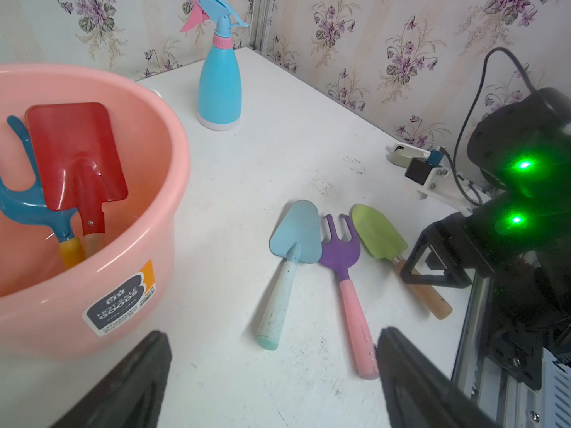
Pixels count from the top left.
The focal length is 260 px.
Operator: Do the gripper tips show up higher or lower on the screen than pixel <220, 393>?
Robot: In the photo, the gripper tips appear higher than pixel <220, 393>.
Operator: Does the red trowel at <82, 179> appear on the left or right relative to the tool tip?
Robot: The answer is left.
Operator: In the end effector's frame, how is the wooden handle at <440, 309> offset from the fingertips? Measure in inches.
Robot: Shift 8.4in to the right, 7.4in down and 6.8in forward.
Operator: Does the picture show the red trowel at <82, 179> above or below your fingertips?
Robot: The red trowel at <82, 179> appears above the fingertips in the picture.
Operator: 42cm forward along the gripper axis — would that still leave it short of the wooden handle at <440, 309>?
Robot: No
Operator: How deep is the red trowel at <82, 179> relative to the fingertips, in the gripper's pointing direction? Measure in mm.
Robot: Roughly 168mm.
